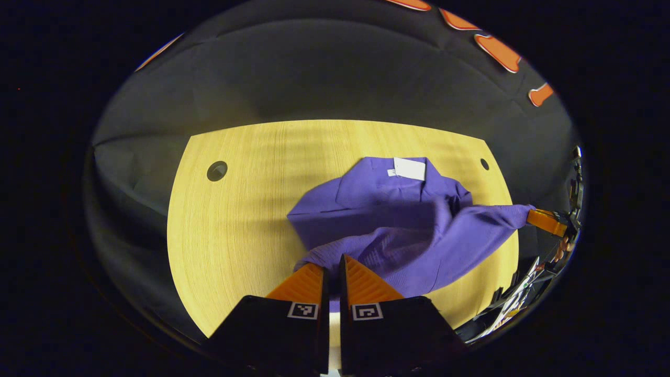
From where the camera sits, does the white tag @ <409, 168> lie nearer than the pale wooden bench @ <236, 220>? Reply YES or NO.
NO
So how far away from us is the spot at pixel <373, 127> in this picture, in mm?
That's 398mm.
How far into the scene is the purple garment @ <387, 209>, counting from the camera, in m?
It's 0.320m away.
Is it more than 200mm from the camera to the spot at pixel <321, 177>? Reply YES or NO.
YES
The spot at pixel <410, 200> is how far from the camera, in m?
It's 0.335m away.
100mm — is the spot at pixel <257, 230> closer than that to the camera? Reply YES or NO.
NO
